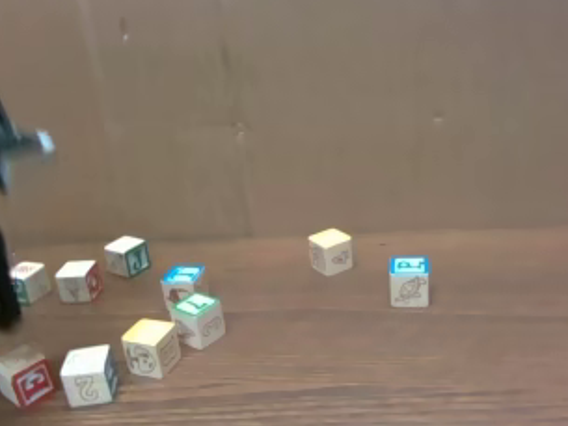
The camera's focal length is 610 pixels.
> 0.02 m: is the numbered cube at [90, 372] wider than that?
Yes.
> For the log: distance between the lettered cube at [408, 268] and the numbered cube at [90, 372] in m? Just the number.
0.252
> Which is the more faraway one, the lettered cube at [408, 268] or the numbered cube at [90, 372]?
lettered cube
